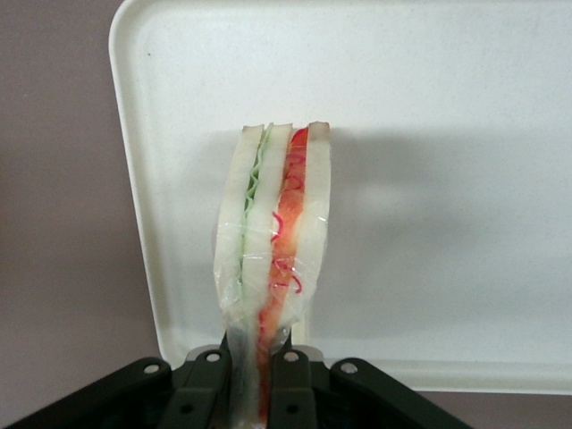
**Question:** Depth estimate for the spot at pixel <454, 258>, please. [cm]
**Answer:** 23.5cm

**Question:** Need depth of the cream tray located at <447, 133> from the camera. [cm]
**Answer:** 20.7cm

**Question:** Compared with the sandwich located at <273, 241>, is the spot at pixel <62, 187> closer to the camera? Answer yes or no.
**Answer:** no

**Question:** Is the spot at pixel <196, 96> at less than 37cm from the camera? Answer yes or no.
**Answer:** yes

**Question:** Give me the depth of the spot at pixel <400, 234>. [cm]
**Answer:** 23.0cm

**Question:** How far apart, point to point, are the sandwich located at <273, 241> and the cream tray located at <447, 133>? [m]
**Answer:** 0.138m

